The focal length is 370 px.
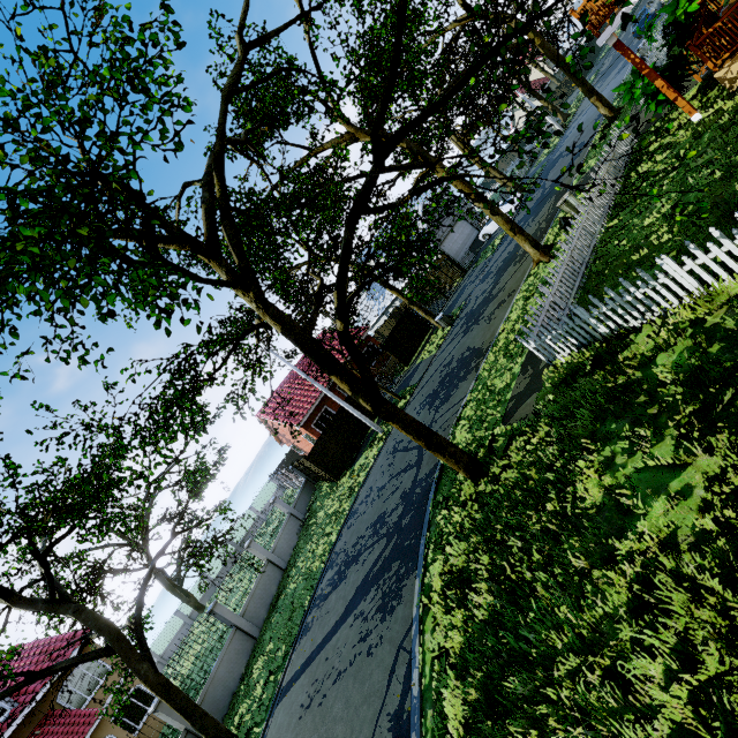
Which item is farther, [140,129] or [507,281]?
[507,281]

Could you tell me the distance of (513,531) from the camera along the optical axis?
6.57 metres

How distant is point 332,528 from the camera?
55.8 ft

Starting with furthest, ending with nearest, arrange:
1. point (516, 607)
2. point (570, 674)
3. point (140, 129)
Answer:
point (516, 607) > point (140, 129) > point (570, 674)

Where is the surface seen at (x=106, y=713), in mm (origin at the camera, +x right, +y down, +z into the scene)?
(-9637, 12644, 13555)

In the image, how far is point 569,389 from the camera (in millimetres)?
7848

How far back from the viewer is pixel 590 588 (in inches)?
187

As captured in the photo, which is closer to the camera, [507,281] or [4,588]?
[4,588]

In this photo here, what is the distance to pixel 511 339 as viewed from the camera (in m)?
12.8

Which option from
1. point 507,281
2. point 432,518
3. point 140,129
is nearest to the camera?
point 140,129

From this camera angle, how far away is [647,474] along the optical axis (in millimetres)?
5086

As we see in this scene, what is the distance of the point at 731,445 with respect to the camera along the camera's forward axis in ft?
14.1

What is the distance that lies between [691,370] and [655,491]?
2044 millimetres

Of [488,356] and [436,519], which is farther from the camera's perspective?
[488,356]

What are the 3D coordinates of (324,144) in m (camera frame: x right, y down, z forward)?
(-1.98, -9.99, 16.44)

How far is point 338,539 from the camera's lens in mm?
15766

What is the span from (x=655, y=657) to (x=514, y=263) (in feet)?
60.6

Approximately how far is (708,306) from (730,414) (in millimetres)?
2060

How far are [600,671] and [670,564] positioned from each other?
55.3 inches

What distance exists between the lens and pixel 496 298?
18312mm

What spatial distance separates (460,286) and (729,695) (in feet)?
90.2

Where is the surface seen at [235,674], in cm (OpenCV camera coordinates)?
(-539, 1233, 1492)

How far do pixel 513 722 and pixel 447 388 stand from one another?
12.1 meters
